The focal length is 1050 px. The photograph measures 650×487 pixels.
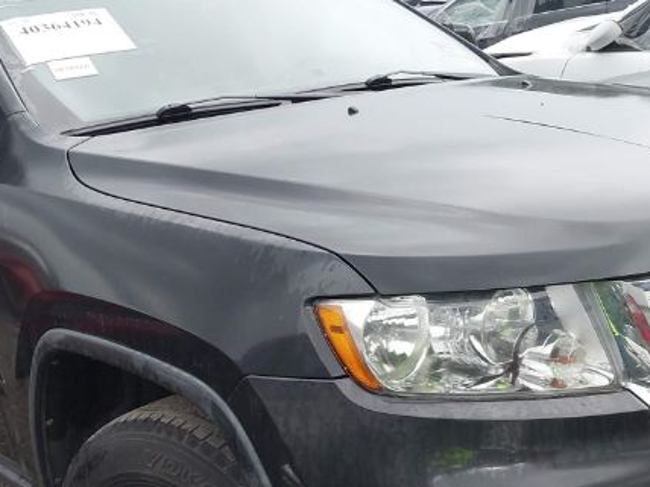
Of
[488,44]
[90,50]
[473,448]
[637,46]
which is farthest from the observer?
[488,44]

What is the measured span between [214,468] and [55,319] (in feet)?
1.88

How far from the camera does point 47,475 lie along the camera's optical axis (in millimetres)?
2391

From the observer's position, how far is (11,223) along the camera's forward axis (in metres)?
2.35

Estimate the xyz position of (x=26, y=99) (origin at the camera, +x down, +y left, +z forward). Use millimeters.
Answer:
(-346, 717, 2524)

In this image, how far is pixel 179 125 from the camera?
2446 mm

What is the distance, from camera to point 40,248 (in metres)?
2.25

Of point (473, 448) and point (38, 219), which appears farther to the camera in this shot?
point (38, 219)

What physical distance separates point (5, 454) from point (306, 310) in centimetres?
128

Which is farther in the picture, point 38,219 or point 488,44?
point 488,44

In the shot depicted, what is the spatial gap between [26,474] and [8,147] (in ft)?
2.60

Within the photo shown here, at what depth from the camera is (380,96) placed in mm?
2756

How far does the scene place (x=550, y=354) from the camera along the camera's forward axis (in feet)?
5.49

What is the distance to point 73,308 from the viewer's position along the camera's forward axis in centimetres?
214

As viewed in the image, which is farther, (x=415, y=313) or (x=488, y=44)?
(x=488, y=44)

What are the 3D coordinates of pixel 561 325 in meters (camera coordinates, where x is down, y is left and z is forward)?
(0.13, -0.37, 1.68)

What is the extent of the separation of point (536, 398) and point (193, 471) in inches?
24.9

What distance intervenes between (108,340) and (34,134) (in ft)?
2.06

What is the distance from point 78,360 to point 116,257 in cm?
35

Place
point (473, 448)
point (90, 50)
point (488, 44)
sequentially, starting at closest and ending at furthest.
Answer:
point (473, 448)
point (90, 50)
point (488, 44)

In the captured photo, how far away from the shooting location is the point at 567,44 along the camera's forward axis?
6663 millimetres

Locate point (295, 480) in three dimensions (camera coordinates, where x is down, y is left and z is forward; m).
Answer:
(0.39, 0.05, 1.71)

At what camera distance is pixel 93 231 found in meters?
2.13
